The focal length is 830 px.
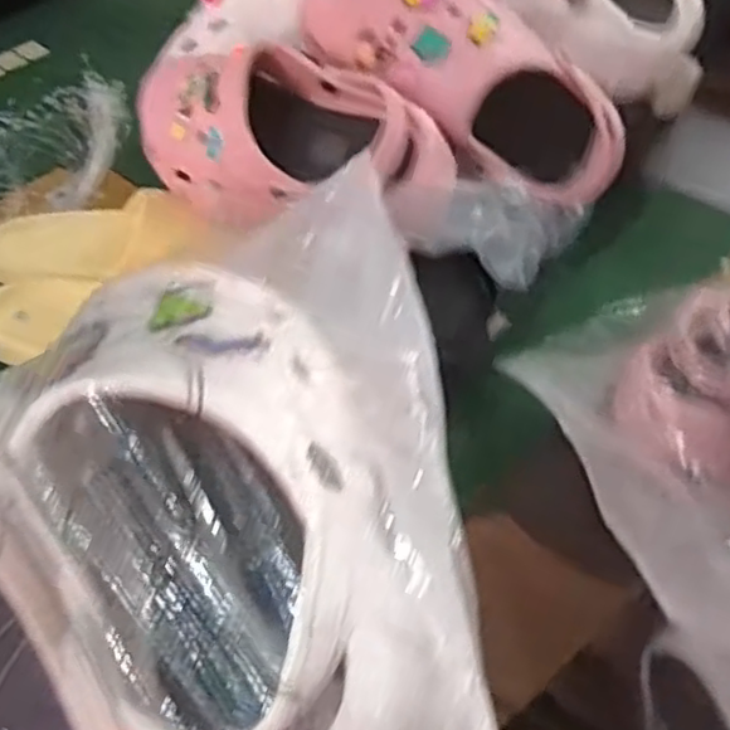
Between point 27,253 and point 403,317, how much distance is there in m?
0.468

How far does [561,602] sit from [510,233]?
0.849 feet

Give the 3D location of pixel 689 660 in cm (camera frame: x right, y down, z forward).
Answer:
(20.9, 19.5, 55.0)

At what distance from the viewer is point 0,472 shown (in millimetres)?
241

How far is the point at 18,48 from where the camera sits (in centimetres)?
99.5

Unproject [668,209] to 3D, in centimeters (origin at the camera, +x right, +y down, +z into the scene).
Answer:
(26.5, -13.3, 78.3)

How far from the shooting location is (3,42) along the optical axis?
102.4cm

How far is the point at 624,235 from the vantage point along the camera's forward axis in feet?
2.553

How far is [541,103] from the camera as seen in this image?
0.785 metres

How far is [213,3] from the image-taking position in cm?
80.3

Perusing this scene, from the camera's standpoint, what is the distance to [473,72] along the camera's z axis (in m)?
0.598

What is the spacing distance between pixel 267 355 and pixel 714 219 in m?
0.599

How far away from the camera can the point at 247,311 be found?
1.071ft

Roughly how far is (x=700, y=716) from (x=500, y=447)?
210 millimetres

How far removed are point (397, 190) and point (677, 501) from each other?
27.1 cm

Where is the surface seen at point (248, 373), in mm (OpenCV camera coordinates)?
(-40, 4, 278)

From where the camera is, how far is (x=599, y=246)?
0.772m
